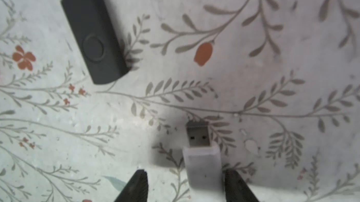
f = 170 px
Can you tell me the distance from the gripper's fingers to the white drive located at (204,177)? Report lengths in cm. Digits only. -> 1.1
